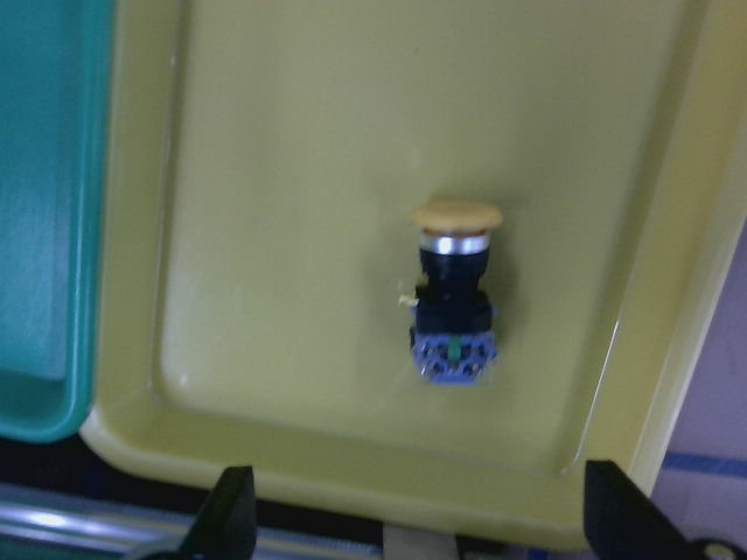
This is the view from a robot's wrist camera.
the yellow button at (x=454, y=303) separation from fingertips (inches):
3
